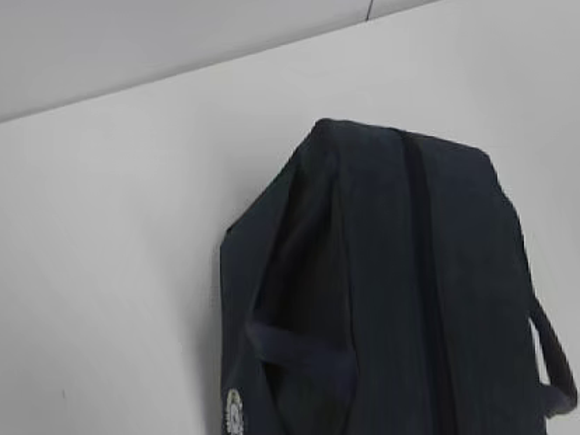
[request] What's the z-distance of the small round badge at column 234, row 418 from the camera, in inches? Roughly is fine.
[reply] I'd estimate 14 inches.
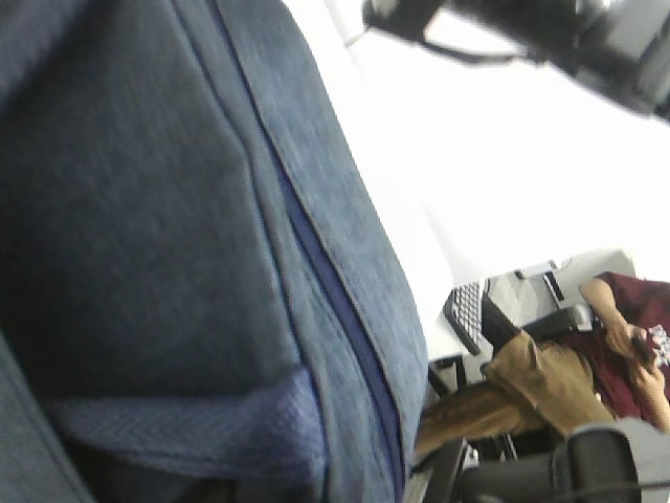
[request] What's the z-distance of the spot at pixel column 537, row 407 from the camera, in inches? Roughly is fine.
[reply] I'd estimate 31 inches.
